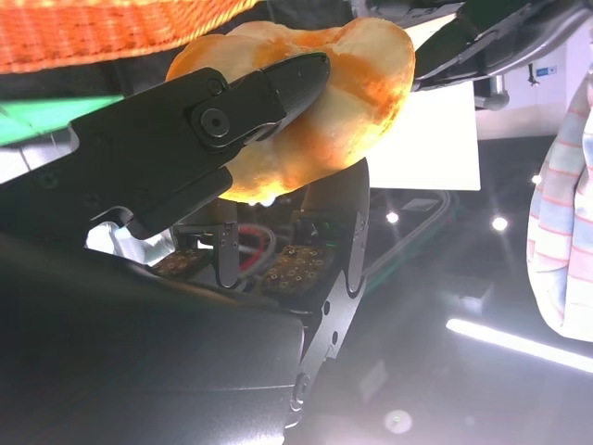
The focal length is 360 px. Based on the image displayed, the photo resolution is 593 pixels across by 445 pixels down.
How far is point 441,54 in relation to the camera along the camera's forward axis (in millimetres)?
233

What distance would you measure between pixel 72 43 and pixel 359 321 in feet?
10.917

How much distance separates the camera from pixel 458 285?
349.8 cm

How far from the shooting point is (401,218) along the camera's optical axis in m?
4.799

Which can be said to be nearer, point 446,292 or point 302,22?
point 302,22

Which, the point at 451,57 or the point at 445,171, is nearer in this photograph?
the point at 451,57

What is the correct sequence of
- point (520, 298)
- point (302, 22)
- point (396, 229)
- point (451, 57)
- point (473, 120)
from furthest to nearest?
point (396, 229) > point (520, 298) > point (473, 120) > point (302, 22) > point (451, 57)

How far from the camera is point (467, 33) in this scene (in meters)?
0.225

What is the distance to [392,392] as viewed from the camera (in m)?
2.742

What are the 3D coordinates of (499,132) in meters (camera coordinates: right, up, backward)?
(2.815, 1.261, -5.057)

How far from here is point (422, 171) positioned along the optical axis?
2.557 meters

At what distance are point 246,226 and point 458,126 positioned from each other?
408.0 centimetres

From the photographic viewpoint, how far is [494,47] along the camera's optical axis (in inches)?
9.63

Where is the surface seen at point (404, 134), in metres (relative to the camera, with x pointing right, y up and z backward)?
(0.726, 0.604, -2.519)

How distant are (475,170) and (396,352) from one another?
5.347ft

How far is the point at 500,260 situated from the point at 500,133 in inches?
90.98

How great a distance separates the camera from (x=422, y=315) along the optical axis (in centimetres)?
328.4

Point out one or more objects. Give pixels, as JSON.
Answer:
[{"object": "golden bread", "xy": [357, 83]}]
